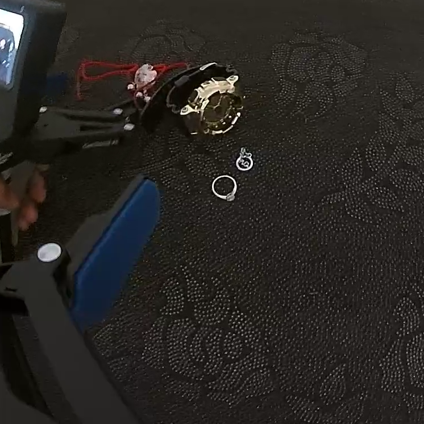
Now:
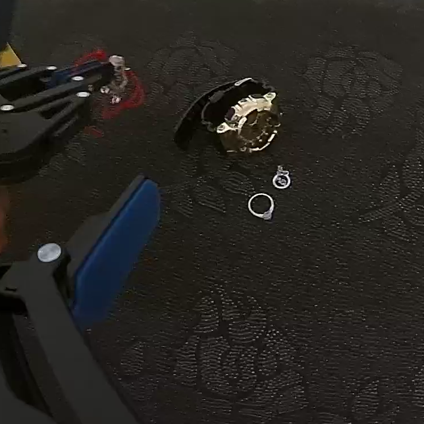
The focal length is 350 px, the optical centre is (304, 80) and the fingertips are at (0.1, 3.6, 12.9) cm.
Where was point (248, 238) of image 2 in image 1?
[211, 220]
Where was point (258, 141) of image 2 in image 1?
[221, 124]
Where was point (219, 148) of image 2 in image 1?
[183, 130]
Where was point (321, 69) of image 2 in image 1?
[286, 55]
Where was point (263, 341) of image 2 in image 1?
[228, 323]
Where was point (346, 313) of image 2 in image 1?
[310, 295]
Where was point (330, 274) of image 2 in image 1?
[293, 255]
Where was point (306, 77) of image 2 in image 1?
[270, 62]
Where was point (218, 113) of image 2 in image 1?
[182, 96]
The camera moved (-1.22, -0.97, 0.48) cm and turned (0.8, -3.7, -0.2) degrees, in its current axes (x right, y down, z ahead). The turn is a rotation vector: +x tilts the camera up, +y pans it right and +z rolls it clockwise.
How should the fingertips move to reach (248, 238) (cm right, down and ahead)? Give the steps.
Same point in image 1: (211, 220)
Lens distortion: too large to triangulate
Depth by eye ≈ 23.5 cm
Right of the camera ≈ -4.1 cm
Down from the camera ≈ 11.6 cm
Offset = (right, down, depth) − fingertips = (-4.1, 11.6, 23.5) − (0.1, 3.6, 12.9) = (-4.2, 8.0, 10.6) cm
Is that point where the fingertips would close? no
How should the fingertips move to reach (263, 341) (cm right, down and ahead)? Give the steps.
Same point in image 1: (228, 323)
Lens distortion: too large to triangulate
Depth by eye ≈ 18.7 cm
Right of the camera ≈ -2.8 cm
Down from the camera ≈ 17.7 cm
Offset = (right, down, depth) − fingertips = (-2.8, 17.7, 18.7) − (0.1, 3.6, 12.9) = (-2.9, 14.1, 5.8) cm
Is that point where the fingertips would close? no
